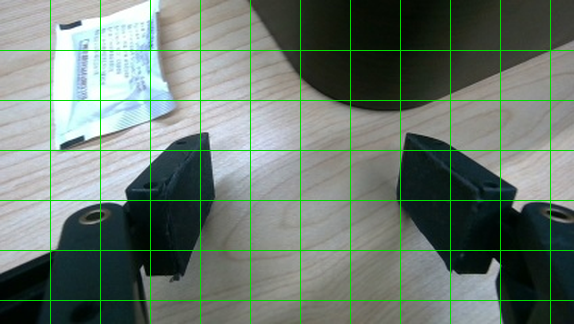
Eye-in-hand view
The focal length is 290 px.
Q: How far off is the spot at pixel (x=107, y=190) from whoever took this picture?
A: 10.4 cm
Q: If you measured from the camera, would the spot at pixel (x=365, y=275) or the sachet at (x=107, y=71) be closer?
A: The spot at pixel (x=365, y=275)
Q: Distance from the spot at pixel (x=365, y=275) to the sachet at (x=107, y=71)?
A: 12.7 cm
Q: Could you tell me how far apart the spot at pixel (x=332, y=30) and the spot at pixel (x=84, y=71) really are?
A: 10.2 cm
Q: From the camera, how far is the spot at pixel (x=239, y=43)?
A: 13.5 cm
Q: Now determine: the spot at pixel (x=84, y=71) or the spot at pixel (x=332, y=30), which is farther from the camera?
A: The spot at pixel (x=84, y=71)
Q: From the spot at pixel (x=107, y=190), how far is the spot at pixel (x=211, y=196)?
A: 3.8 cm
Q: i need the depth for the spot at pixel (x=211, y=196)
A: 10.1 cm
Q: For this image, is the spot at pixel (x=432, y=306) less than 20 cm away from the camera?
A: Yes
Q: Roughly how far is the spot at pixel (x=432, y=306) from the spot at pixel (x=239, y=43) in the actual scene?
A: 12.8 cm
